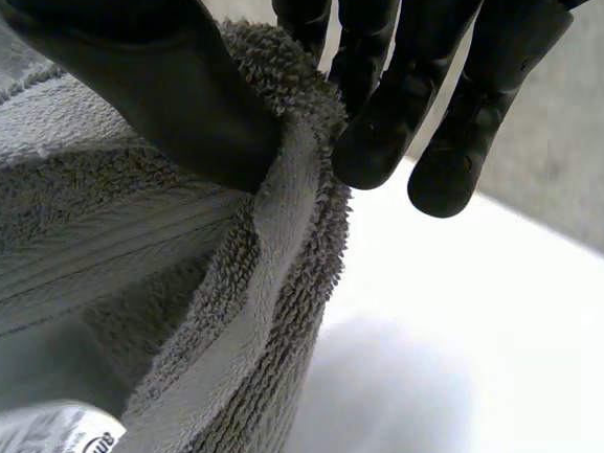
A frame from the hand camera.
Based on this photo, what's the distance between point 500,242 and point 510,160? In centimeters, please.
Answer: 14.4 centimeters
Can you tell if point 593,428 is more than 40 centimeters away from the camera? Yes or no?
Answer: no
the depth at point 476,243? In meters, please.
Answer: 0.475 meters
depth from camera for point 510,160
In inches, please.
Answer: 22.3 inches
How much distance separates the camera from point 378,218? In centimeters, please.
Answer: 47.3 centimeters
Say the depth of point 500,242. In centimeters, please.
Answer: 49.0 centimeters
